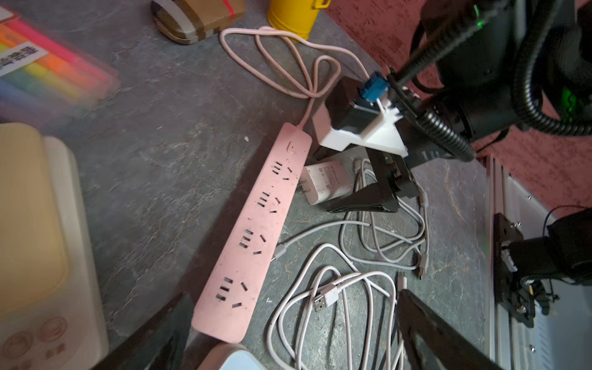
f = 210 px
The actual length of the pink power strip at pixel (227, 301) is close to 0.227 metres.
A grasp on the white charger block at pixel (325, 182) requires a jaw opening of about 0.046 metres.
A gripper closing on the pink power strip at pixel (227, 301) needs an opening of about 0.044 metres.
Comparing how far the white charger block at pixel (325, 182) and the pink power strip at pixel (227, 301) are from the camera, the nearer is the pink power strip.
